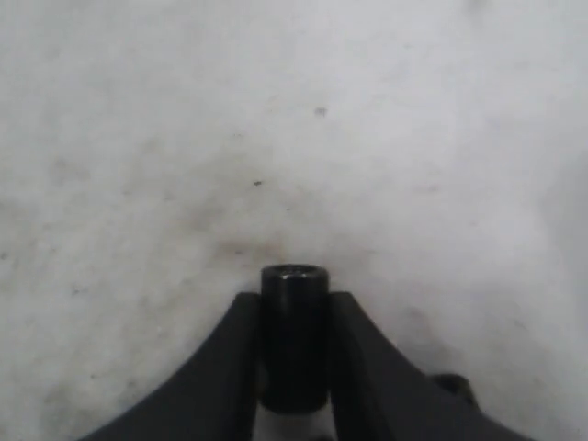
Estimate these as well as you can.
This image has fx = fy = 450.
Operator: Is the held sleeve seen at x=295, y=341 more remote from the camera than the surface at x=145, y=67? Yes or no?
Robot: No
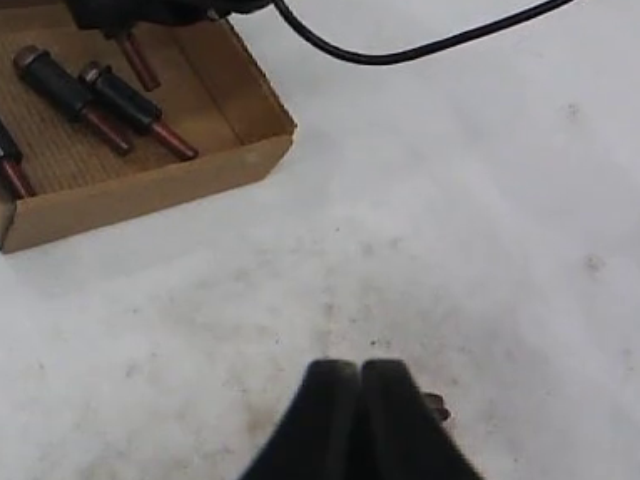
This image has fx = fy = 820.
Operator: Is the surface at x=216, y=358 more remote from the camera than the surface at x=229, y=52? Yes or no?
Robot: No
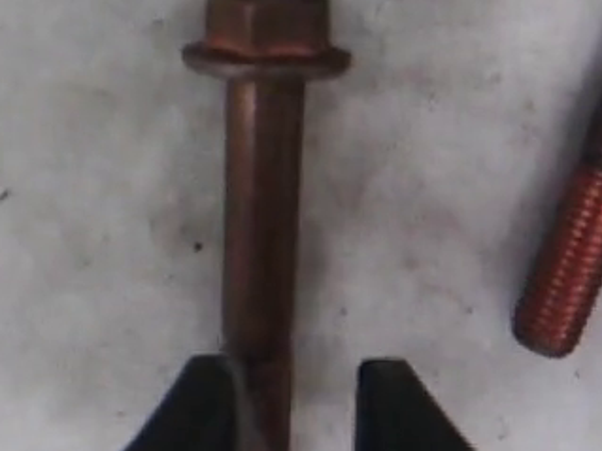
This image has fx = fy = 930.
Operator: Is the surface at x=518, y=323 more remote from the camera than the surface at x=365, y=446? Yes or no?
Robot: Yes
